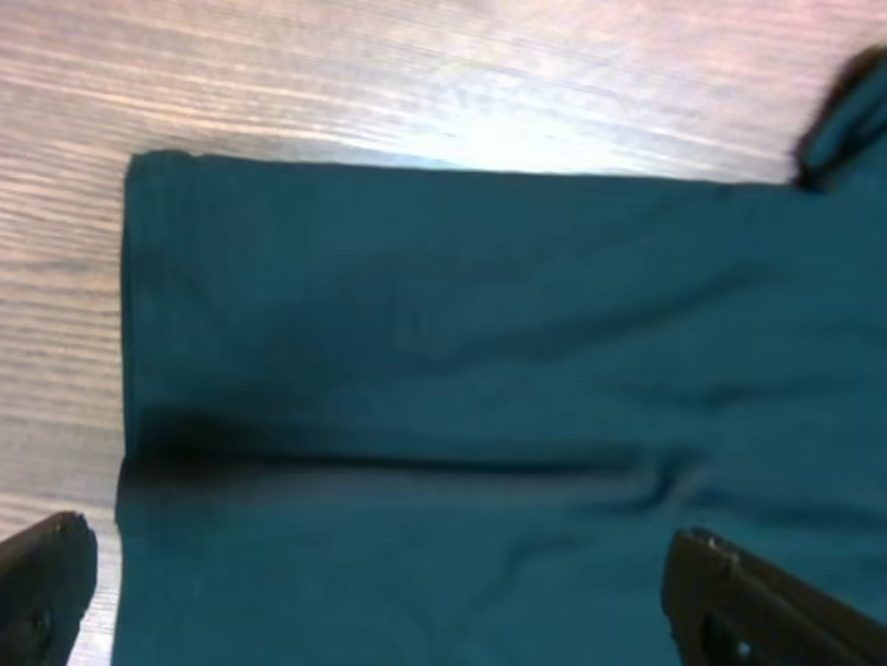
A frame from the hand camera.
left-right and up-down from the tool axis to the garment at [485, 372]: right by 5.7 cm / down by 9.2 cm
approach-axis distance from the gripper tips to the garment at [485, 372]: 21.7 cm
